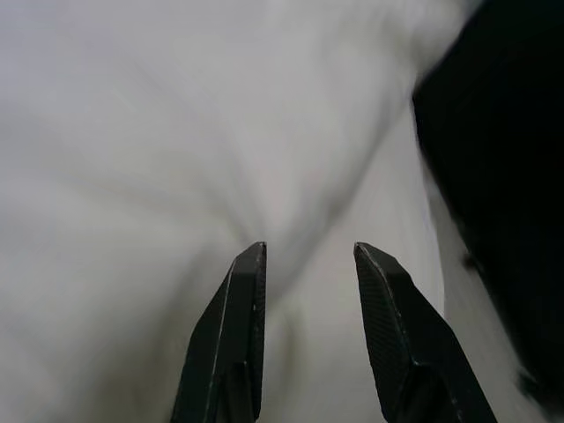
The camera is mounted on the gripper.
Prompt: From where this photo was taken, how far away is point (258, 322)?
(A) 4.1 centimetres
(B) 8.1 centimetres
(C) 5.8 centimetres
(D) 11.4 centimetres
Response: B

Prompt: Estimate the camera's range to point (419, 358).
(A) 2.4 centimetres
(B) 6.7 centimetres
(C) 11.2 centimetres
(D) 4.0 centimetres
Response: B

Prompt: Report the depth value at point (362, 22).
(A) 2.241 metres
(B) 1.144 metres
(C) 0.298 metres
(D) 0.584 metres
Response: C

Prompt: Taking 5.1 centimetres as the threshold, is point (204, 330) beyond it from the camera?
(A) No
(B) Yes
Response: B

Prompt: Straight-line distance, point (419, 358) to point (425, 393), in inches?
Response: 0.3 inches.

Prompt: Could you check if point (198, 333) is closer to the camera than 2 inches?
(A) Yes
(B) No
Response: B

